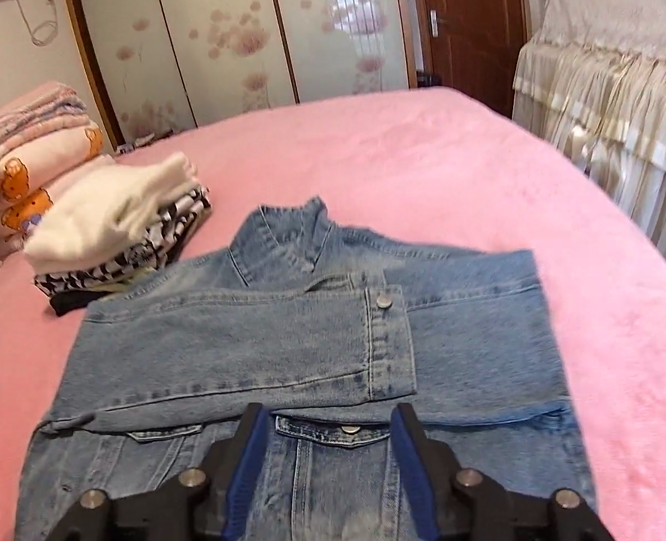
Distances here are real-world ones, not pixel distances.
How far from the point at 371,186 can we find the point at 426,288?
0.275 meters

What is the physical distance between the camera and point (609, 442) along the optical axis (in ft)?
0.617

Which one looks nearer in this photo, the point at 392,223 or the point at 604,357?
the point at 604,357

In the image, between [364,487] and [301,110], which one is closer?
[364,487]

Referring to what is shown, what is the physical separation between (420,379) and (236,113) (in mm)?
2219

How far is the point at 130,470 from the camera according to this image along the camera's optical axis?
0.757 feet

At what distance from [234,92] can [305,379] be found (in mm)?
2173

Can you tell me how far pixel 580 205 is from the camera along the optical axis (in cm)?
45.0

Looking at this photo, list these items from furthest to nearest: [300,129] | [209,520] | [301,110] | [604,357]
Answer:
[301,110] → [300,129] → [604,357] → [209,520]

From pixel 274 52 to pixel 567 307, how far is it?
2.118 meters

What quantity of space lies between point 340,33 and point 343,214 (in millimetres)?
1808

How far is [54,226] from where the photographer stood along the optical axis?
46.6 centimetres

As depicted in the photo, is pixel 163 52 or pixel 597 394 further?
pixel 163 52

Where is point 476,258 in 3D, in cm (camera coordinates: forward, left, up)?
(37.5, -16.6, 1.7)

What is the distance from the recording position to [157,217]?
50.4cm

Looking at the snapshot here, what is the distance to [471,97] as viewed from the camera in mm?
2441

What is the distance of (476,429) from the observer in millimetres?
230

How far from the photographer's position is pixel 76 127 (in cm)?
106.6

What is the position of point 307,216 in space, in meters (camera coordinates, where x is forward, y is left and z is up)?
(0.465, 0.034, 0.074)

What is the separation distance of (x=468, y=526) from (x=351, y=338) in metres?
0.268

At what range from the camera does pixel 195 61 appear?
1.801m

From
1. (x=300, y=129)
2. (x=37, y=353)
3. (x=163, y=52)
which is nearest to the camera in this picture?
(x=37, y=353)

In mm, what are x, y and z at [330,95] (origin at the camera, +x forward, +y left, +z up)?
(1975, 11, 1109)
